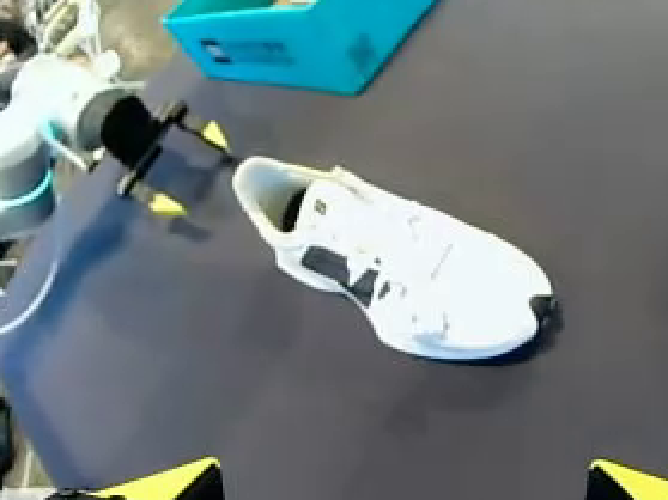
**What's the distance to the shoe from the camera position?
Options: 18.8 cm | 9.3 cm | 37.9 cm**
37.9 cm

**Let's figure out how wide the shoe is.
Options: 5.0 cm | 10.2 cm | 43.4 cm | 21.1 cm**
10.2 cm

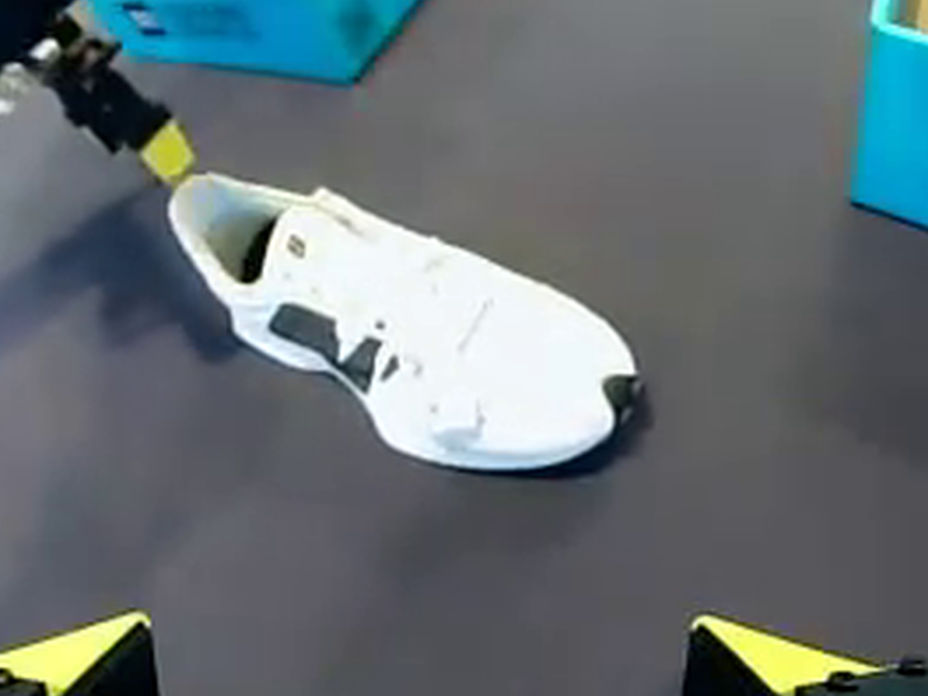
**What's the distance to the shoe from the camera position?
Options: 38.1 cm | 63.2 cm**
38.1 cm

